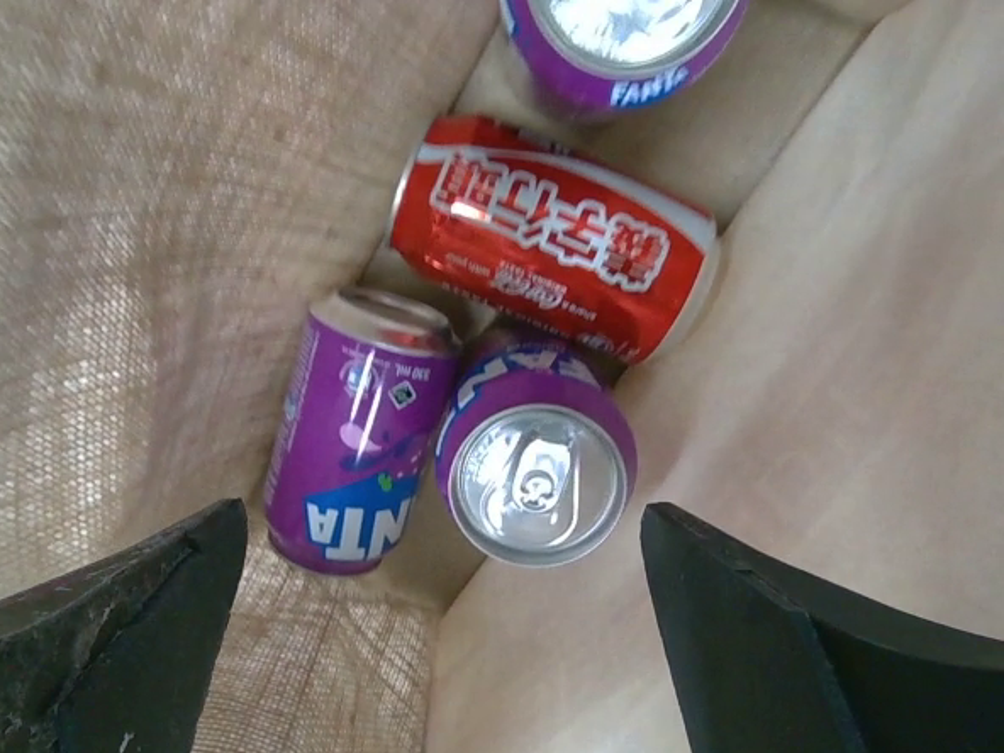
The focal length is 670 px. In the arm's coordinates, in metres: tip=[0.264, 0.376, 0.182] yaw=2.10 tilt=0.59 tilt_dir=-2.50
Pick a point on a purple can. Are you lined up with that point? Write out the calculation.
Purple can: pixel (377, 365)
Spot straight below the gripper: (461, 420)
Offset right in the image: about -0.034 m
Offset up in the image: about 0.008 m
Image right, in the arm's axes = (cos(yaw), sin(yaw)) = (cos(2.10), sin(2.10)) = (-0.505, 0.863)
Image up, in the arm's axes = (-sin(yaw), cos(yaw)) = (-0.863, -0.505)
Move = offset right * image right + offset up * image up = -0.034 * (-0.505, 0.863) + 0.008 * (-0.863, -0.505) = (0.010, -0.033) m
New position = tip + move = (0.264, 0.376) + (0.010, -0.033) = (0.274, 0.343) m
Distance to move = sqrt(0.010^2 + (-0.033)^2) = 0.034 m
Lined up (within 0.02 m)? 0.034 >= 0.02, so no
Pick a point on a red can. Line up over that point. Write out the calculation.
Red can: pixel (513, 219)
Spot straight below the gripper: (461, 420)
Offset right in the image: about 0.015 m
Offset up in the image: about 0.061 m
Image right, in the arm's axes = (cos(yaw), sin(yaw)) = (cos(2.10), sin(2.10)) = (-0.505, 0.863)
Image up, in the arm's axes = (-sin(yaw), cos(yaw)) = (-0.863, -0.505)
Move = offset right * image right + offset up * image up = 0.015 * (-0.505, 0.863) + 0.061 * (-0.863, -0.505) = (-0.060, -0.018) m
New position = tip + move = (0.264, 0.376) + (-0.060, -0.018) = (0.204, 0.358) m
Distance to move = sqrt((-0.060)^2 + (-0.018)^2) = 0.063 m
Lined up before the move (within 0.02 m)? 0.063 >= 0.02, so no
